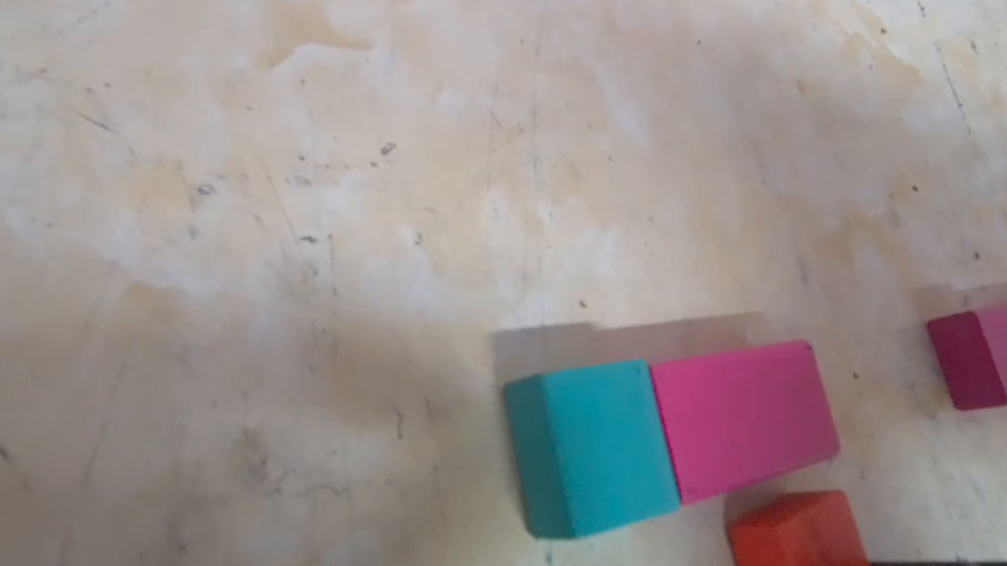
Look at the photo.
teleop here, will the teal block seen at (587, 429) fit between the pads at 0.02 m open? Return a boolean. false
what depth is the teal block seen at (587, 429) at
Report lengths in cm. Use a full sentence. From where the picture was taken, the teal block seen at (587, 429) is about 13.6 cm away.
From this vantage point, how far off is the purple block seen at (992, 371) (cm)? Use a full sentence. The purple block seen at (992, 371) lies at roughly 22.2 cm from the camera.
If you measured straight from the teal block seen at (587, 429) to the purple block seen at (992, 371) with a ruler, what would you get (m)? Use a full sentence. Measured point to point, the teal block seen at (587, 429) and the purple block seen at (992, 371) are 0.177 m apart.
